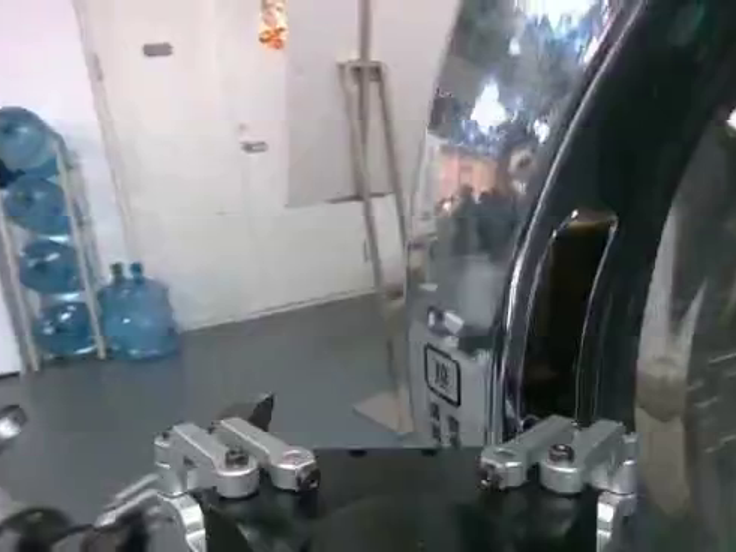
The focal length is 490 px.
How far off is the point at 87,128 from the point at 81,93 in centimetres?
18.6

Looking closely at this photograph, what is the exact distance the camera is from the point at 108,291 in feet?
9.228

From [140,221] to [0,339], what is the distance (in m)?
1.062

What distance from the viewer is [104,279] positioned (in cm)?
287.2

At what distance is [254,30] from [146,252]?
4.812 feet

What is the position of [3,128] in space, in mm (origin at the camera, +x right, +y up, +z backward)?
(-1862, 754, -2443)

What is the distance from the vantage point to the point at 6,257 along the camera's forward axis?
2707 mm

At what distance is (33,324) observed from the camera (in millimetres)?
2809

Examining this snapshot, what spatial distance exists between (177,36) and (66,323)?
1.778m

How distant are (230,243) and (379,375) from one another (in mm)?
1423

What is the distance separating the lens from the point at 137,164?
285.1 centimetres

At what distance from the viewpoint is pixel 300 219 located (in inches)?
122.47

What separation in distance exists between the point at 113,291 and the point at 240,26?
171.6 centimetres

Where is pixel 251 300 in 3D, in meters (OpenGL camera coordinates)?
(-0.750, -0.158, -3.123)

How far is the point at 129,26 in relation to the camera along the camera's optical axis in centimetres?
272.0

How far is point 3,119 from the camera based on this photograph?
244.9cm

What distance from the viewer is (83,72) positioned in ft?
8.776

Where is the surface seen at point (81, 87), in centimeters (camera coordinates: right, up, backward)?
(-159.8, 104.8, -268.5)
